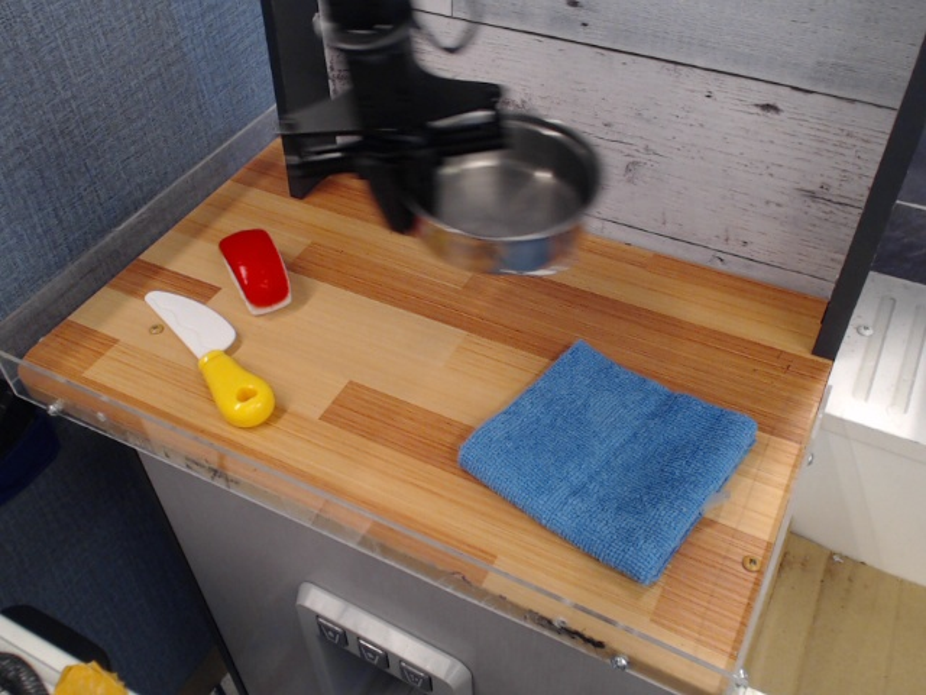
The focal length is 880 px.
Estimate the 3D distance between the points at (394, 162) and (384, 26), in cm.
7.6
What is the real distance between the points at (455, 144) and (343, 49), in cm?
7.5
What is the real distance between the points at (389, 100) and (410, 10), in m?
0.038
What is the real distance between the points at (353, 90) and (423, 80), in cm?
4.4
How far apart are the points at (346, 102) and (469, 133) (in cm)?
5.8
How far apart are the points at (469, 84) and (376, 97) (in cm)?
4.6
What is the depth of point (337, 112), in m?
0.400
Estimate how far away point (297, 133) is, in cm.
39.5
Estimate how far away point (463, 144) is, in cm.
40.7
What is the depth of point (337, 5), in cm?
34.6
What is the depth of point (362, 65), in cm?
36.5
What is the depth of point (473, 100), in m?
0.389
